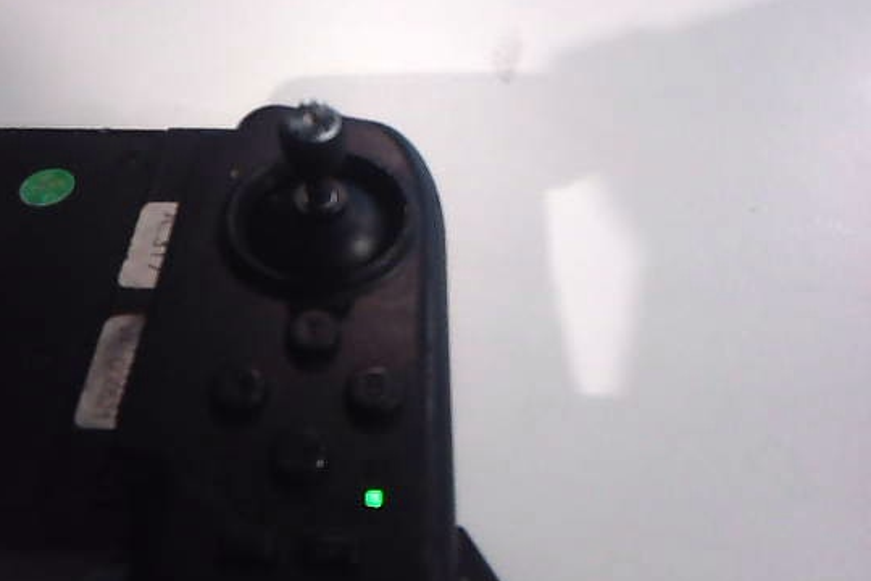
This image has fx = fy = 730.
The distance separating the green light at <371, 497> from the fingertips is 0.02 metres.
